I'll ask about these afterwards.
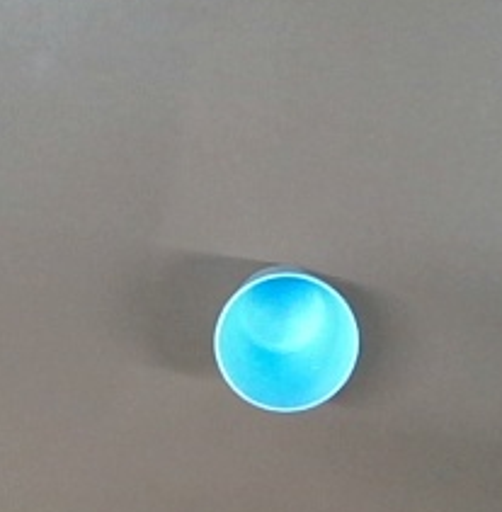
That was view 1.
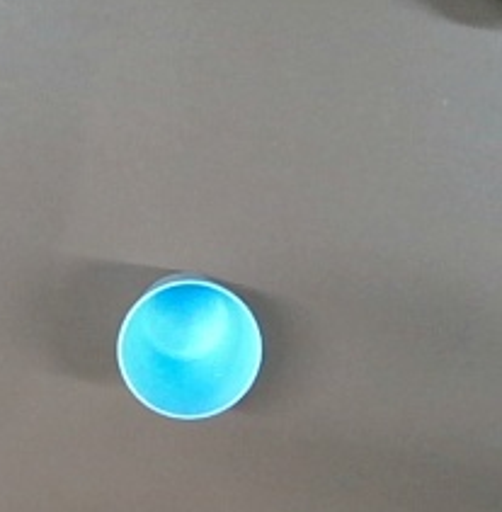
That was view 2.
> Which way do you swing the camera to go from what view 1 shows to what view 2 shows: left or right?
Right
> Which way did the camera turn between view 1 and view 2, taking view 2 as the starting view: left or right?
Left
